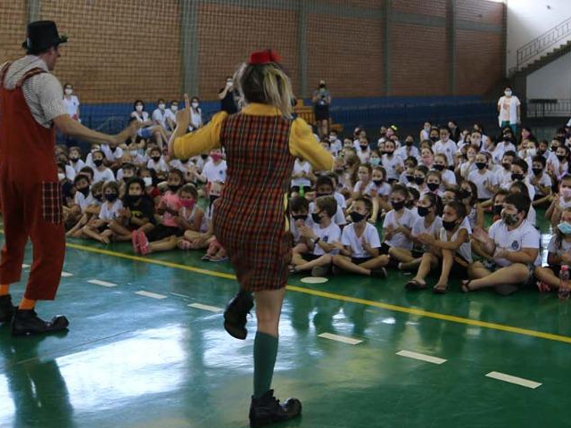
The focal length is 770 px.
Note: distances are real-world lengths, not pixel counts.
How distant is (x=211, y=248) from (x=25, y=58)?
4.03m

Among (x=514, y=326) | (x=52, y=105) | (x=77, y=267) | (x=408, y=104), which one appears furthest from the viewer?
(x=408, y=104)

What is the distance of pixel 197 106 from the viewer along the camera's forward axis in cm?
2068

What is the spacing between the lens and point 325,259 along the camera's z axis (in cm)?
863

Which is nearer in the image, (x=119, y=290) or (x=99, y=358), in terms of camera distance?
(x=99, y=358)

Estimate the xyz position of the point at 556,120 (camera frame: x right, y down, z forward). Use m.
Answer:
(13.00, -4.48, 36.67)

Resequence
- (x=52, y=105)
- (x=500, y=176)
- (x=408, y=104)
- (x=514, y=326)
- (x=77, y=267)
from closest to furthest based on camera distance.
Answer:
(x=52, y=105) → (x=514, y=326) → (x=77, y=267) → (x=500, y=176) → (x=408, y=104)

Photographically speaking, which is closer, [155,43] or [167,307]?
[167,307]

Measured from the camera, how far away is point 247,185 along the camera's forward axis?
4.16 metres

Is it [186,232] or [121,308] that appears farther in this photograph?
[186,232]

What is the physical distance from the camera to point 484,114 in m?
36.3

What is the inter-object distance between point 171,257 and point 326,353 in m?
4.11

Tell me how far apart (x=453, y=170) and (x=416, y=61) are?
64.9ft

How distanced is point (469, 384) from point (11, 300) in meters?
3.85

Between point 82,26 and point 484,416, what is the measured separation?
710 inches

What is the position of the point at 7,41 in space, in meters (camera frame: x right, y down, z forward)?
(-6.78, -4.22, 18.82)

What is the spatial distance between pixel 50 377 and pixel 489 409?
9.44ft

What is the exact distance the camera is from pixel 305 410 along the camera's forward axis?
4.78 metres

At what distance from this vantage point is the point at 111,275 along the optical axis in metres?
8.51

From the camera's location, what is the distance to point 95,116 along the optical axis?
2060 cm

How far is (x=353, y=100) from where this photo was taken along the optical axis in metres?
29.1

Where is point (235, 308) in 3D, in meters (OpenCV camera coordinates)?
(-0.29, 0.54, 4.54)

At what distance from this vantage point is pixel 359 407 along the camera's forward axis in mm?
4826
